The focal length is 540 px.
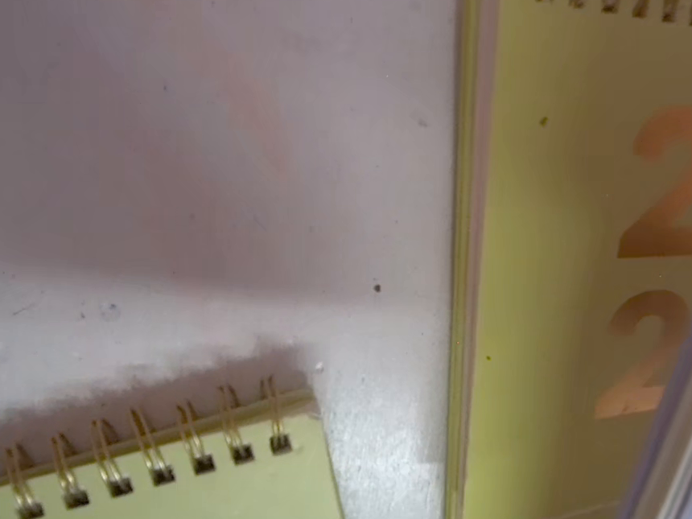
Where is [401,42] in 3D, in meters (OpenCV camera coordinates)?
(0.013, -0.044, 0.123)

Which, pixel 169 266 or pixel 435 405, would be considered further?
pixel 435 405

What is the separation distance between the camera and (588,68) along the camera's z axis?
11.8cm

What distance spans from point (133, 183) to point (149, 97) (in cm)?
1.6

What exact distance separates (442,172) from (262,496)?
84mm

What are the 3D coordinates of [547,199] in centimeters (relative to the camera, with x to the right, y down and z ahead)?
(4.8, -1.3, 12.3)

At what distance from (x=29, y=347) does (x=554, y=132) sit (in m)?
0.12

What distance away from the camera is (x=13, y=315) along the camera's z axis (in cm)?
12.2

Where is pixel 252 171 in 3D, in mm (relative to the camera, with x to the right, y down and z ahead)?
(-19, -17, 124)

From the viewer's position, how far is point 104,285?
12.4 cm

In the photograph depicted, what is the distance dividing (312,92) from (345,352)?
0.190 feet

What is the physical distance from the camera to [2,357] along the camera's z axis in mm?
124

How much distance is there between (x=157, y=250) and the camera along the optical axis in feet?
0.41

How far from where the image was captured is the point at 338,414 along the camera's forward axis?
0.14m

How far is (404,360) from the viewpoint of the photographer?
0.14m

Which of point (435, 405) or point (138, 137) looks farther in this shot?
point (435, 405)

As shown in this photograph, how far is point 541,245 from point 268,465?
8.1 centimetres

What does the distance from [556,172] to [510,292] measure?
28mm

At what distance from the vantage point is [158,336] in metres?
0.13

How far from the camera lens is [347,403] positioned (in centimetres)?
14.2
